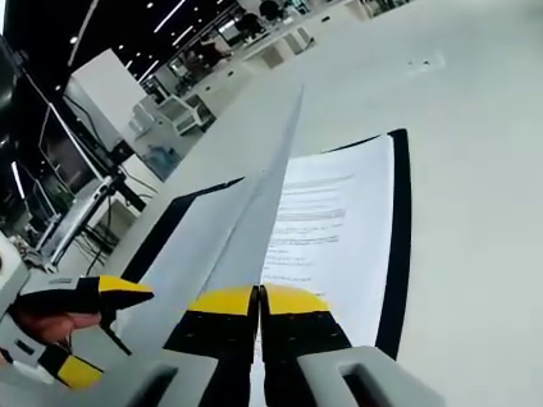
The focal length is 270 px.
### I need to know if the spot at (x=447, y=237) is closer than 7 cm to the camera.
No

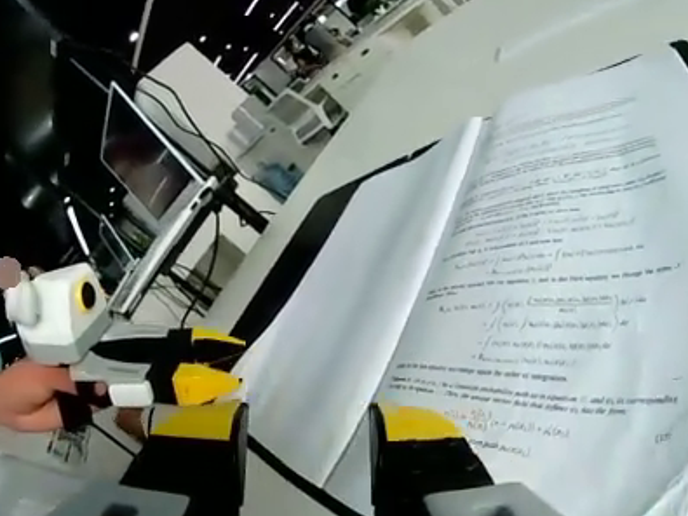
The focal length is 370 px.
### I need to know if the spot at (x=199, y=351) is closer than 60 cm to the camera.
Yes

